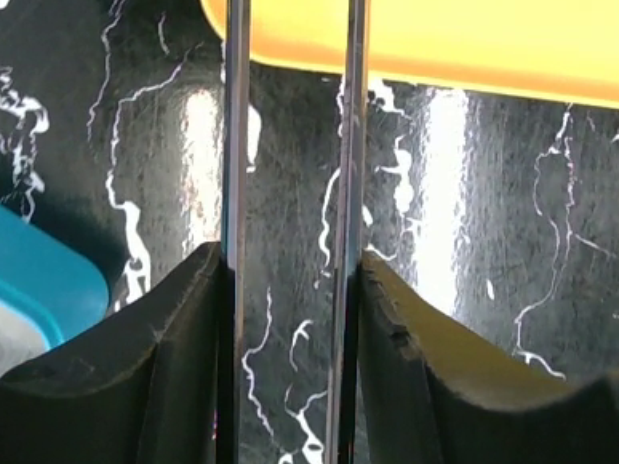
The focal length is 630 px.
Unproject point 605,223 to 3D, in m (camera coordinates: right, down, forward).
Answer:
(0.133, -0.004, 0.282)

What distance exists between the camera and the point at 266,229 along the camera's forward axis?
0.957 ft

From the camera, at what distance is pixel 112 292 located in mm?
306

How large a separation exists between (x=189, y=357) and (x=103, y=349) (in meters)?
0.018

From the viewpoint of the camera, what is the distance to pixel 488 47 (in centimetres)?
25.7

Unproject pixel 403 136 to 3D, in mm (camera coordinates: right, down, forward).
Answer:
(42, -42, 274)

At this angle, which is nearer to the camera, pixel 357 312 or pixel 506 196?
pixel 357 312

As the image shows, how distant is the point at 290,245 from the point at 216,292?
0.533ft

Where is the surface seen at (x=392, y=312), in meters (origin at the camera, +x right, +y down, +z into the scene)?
(0.014, 0.013, 0.104)

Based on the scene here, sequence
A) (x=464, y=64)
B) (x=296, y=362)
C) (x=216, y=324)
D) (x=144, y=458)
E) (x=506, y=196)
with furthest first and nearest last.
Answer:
(x=296, y=362)
(x=506, y=196)
(x=464, y=64)
(x=216, y=324)
(x=144, y=458)

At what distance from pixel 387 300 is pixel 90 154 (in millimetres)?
214

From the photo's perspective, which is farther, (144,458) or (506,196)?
(506,196)

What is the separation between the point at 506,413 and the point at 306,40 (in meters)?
0.232

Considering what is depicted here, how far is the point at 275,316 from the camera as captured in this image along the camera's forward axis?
0.305 metres

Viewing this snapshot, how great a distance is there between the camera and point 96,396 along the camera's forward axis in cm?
5.7

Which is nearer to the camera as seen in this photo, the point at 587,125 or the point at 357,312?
the point at 357,312

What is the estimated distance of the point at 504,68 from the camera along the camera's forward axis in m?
0.258

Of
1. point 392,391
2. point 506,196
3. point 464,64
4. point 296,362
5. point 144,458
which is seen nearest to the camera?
point 144,458

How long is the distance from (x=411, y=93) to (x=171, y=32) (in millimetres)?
108

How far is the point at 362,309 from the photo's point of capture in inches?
5.01

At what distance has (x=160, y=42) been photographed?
10.51 inches

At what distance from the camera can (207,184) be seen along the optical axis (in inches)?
11.27

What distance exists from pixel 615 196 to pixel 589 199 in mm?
11
